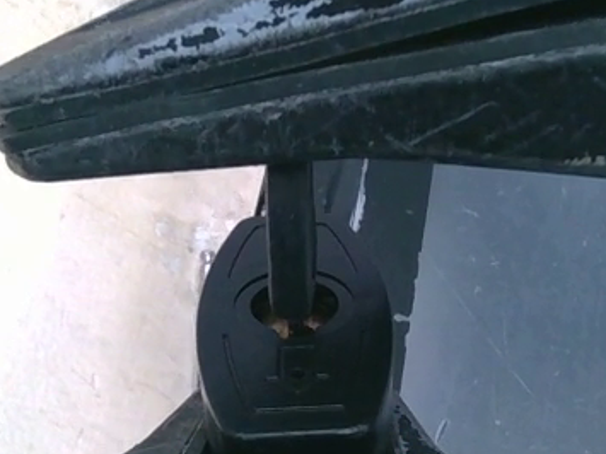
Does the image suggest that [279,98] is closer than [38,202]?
Yes

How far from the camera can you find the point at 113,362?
1.350ft

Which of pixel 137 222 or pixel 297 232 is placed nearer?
pixel 297 232

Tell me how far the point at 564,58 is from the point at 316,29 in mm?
23

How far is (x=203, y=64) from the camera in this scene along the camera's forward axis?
0.073 meters

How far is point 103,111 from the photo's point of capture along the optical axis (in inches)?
3.08

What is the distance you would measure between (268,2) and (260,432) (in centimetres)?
5.0

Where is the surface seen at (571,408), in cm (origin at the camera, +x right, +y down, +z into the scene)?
(18.5, 12.6, 49.0)

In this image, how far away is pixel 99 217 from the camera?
44.1 cm

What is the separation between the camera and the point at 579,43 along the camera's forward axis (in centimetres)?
6.8

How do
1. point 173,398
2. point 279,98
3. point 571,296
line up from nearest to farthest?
point 279,98, point 173,398, point 571,296

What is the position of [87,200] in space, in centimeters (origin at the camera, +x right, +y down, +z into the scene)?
(-12.6, -1.5, 44.2)

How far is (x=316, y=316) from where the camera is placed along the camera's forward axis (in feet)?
0.349

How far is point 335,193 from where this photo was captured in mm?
494

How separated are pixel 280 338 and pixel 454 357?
39.3cm

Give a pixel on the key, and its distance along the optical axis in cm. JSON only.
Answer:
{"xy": [287, 227], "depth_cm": 9.6}

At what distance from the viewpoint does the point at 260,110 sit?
75 millimetres

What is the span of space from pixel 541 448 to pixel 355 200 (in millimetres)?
207

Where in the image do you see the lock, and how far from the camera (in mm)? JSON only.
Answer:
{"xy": [292, 374], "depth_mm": 98}
